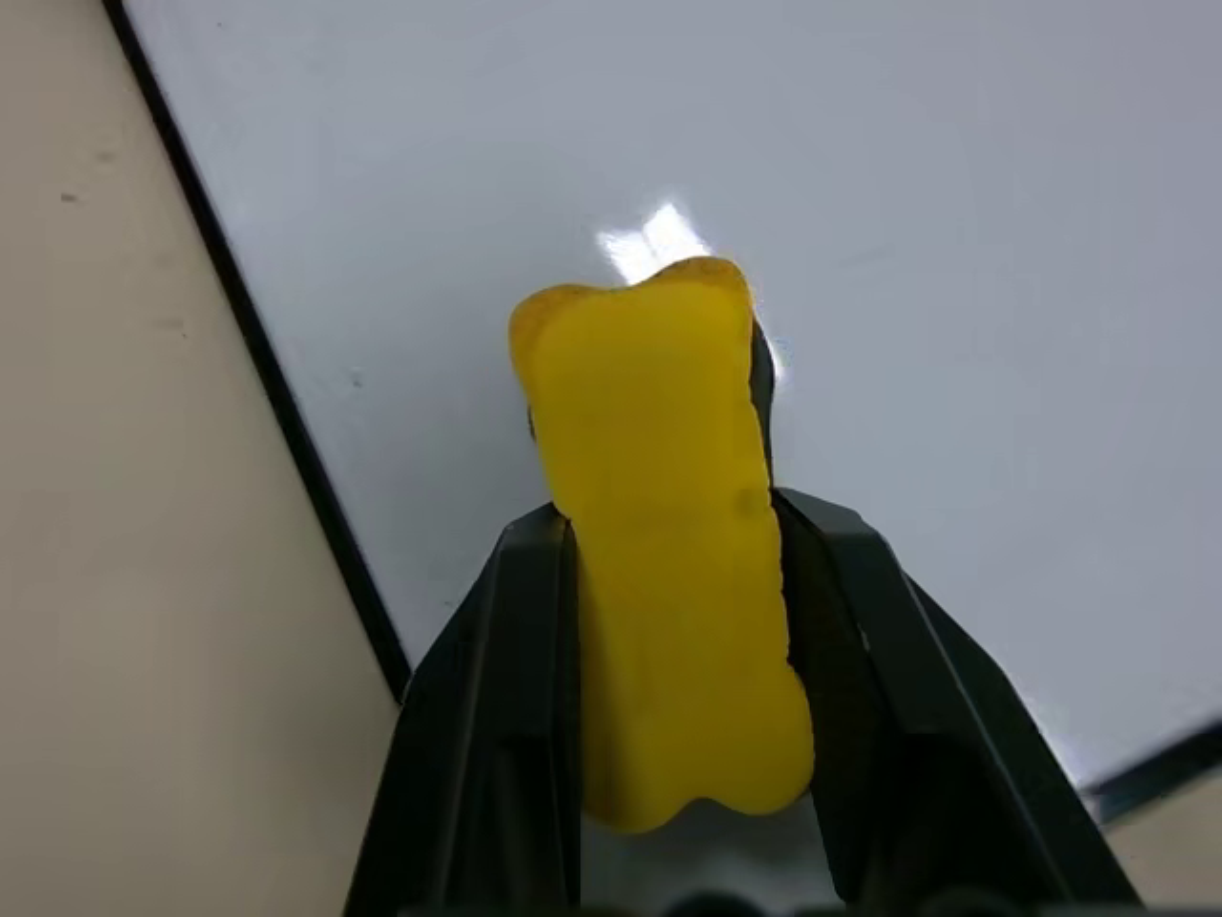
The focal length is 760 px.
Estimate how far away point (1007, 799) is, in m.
0.06
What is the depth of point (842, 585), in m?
0.07
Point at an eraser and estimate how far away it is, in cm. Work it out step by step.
Pixel: (669, 554)
Endpoints: (625, 287), (710, 800)
Size in the image = √((710 − 625)² + (800 − 287)²) = 520 px
Actual size ≈ 5.8 cm
Depth = focal length × actual size / size in the image = 760 × 5.8 / 520 = 8.5 cm
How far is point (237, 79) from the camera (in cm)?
12.9
